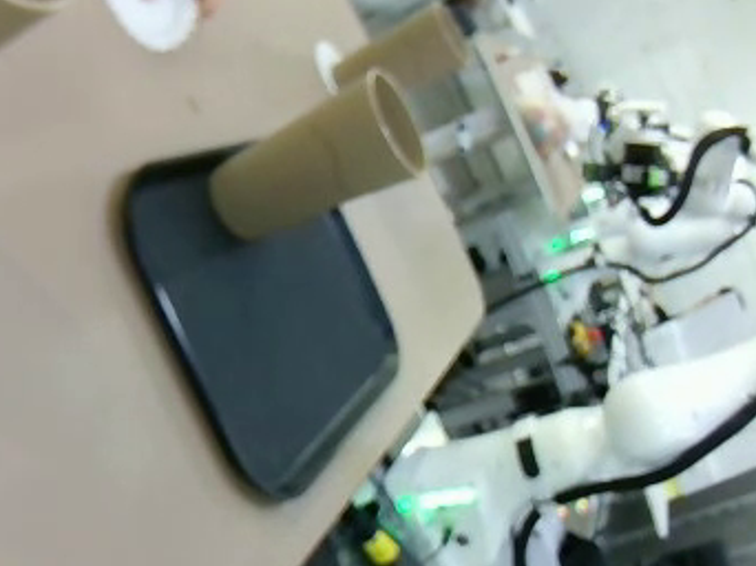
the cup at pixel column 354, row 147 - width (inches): 2.7
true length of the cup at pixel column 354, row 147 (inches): 6.7
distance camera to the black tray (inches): 25.9
